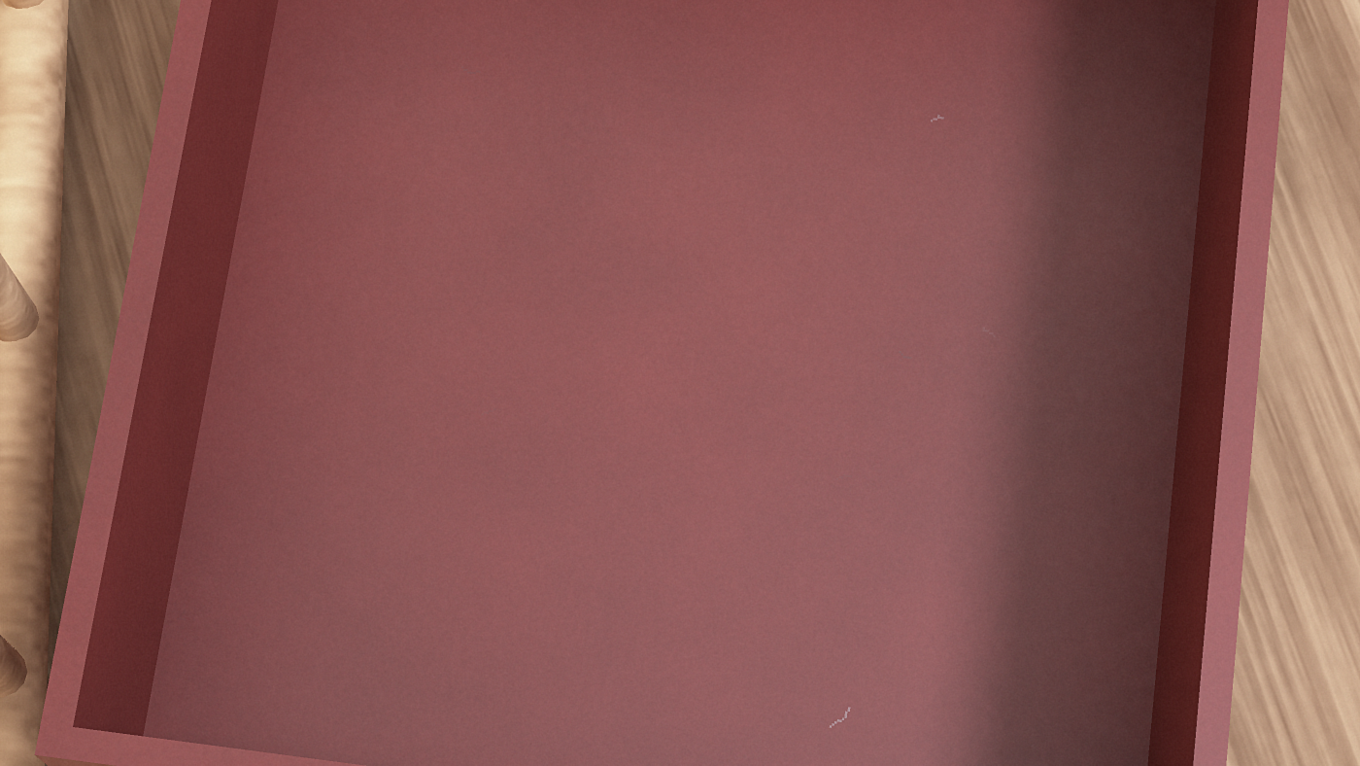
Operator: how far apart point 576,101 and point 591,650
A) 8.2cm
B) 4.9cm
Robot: A) 8.2cm
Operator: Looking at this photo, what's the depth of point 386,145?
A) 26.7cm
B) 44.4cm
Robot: B) 44.4cm
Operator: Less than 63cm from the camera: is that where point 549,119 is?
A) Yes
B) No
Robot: A) Yes
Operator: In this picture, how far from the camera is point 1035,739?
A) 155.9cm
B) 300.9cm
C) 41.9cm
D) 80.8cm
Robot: C) 41.9cm
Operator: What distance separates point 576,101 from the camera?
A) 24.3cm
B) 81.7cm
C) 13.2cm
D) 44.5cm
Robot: D) 44.5cm
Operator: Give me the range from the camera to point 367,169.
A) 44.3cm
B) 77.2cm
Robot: A) 44.3cm
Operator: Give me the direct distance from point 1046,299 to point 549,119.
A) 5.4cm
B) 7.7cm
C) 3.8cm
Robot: B) 7.7cm
